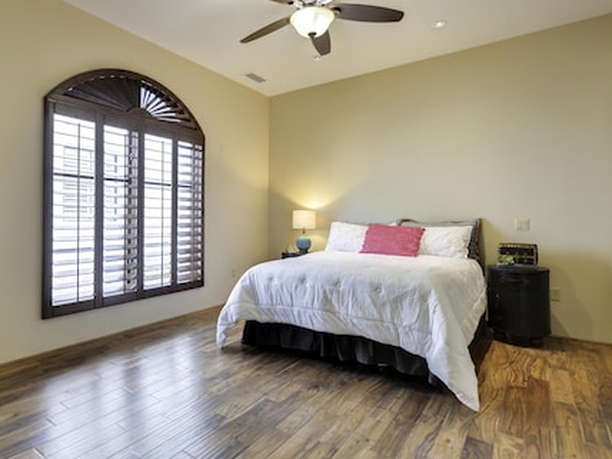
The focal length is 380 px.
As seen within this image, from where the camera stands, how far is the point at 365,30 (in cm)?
377

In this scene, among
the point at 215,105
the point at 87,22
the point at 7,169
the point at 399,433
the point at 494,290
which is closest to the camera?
the point at 399,433

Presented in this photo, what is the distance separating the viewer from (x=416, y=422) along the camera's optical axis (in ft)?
7.39

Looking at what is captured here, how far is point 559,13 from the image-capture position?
3761mm

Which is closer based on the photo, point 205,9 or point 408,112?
point 205,9

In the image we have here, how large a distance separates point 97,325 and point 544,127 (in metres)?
4.68

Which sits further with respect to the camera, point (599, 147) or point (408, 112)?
point (408, 112)

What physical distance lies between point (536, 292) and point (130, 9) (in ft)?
14.3

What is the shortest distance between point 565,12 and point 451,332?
3.16 metres

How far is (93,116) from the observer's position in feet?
10.6

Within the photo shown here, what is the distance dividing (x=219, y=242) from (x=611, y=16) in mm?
4457

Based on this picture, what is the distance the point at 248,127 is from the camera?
5307 millimetres

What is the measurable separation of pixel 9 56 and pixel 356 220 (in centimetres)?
396

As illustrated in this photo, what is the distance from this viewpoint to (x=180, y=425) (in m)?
2.03

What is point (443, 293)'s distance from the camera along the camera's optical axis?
8.88ft

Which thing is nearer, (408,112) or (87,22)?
(87,22)

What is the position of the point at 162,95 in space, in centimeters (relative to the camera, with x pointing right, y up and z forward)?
(-155, 144, 392)

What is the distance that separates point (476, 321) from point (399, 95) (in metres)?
2.75

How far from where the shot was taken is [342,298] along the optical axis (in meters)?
2.90

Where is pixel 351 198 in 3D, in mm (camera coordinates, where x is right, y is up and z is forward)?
(543, 412, 5095)

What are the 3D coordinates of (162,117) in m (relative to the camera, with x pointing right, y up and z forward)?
(-1.55, 1.20, 3.92)

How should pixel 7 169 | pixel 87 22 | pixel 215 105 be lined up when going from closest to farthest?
1. pixel 7 169
2. pixel 87 22
3. pixel 215 105

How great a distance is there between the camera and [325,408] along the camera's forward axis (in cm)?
235
